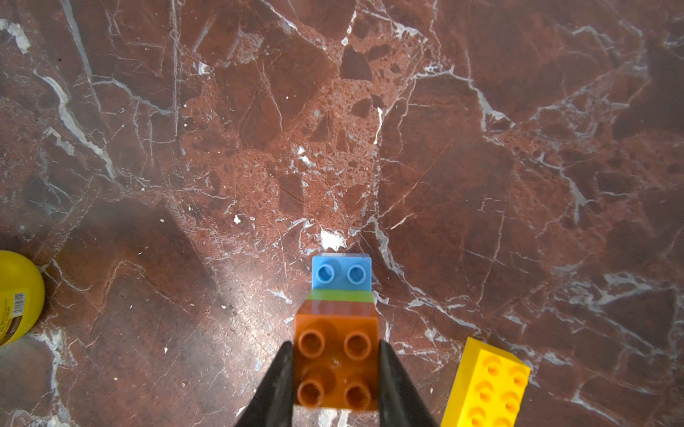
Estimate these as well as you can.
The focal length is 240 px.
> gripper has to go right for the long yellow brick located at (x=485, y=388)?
Yes.
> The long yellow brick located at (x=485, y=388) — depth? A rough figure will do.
0.15 m.
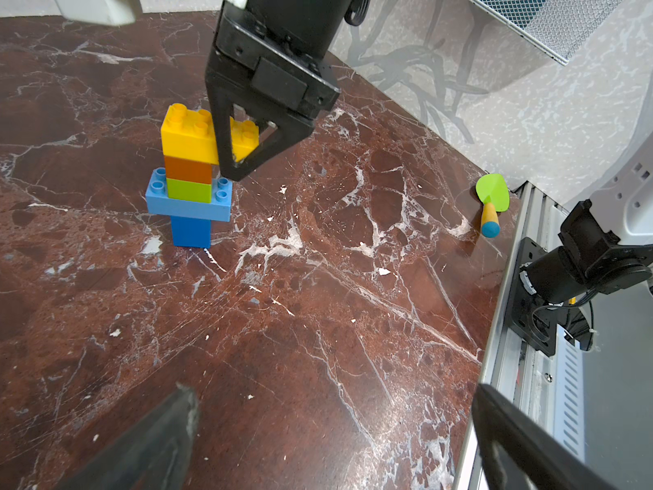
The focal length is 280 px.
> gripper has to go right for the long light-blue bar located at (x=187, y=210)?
No.
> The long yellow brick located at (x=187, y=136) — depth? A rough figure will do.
0.19 m.
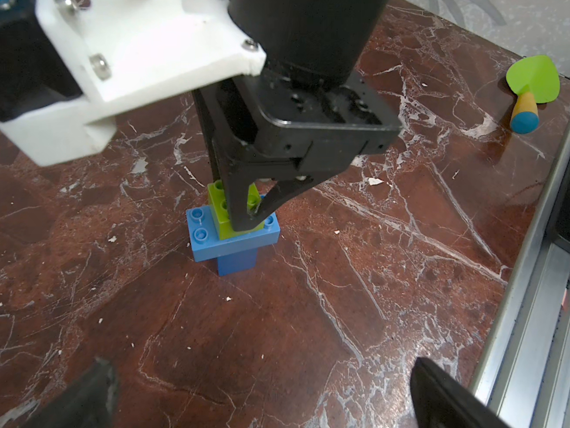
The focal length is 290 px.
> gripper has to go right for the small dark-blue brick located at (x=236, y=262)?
No.
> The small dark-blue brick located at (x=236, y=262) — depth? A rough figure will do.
0.24 m.
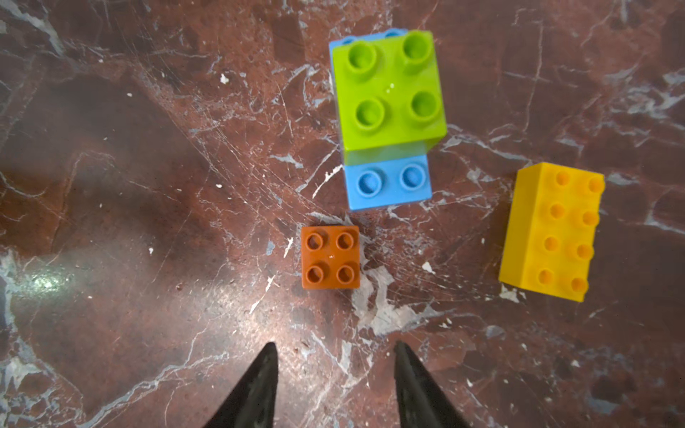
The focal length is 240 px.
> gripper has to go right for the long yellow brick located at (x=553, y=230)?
Yes.
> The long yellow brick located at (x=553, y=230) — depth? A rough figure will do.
0.13 m.
